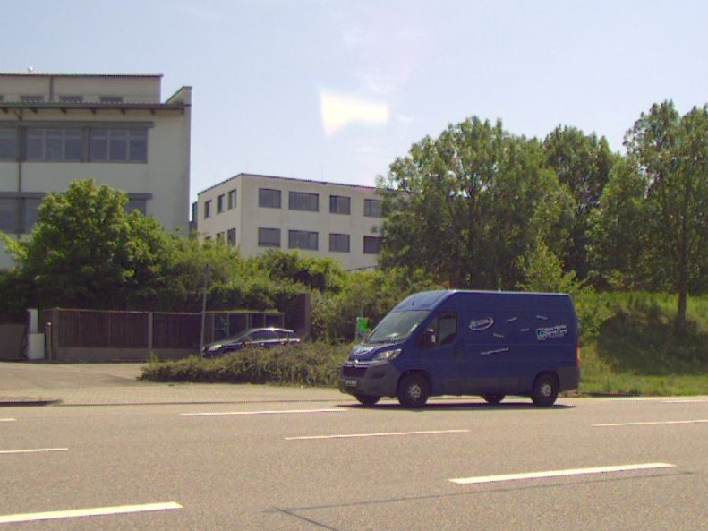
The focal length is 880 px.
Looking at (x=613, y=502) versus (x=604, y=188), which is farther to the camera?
(x=604, y=188)

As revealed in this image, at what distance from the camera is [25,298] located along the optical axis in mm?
39314

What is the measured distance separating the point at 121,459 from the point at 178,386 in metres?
11.8

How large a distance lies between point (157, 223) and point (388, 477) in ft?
113

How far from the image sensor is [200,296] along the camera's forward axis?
3957 centimetres

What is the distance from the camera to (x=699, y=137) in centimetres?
3813

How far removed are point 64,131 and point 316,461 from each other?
46.0 meters

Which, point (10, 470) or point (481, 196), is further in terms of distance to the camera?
point (481, 196)

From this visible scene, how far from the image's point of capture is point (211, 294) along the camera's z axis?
39.4 m

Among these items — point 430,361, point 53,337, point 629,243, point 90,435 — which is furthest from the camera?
point 629,243

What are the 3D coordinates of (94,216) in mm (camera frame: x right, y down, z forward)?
(-11669, -2094, 39540)

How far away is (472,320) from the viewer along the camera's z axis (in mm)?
19229

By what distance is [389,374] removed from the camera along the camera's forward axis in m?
18.5

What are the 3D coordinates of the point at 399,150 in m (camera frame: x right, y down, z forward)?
(2.18, -5.25, 42.92)

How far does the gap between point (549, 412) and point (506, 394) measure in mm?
4245

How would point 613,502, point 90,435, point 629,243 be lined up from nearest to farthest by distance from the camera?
point 613,502, point 90,435, point 629,243

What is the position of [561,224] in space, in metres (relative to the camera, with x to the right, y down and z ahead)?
(10.04, -1.88, 43.16)

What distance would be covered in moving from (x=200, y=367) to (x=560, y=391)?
1003 cm

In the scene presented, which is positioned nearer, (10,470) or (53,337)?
(10,470)

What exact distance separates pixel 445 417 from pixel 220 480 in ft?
21.2

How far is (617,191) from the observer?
136 feet

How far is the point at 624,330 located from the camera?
124 feet

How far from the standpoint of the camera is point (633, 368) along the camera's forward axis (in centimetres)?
2965
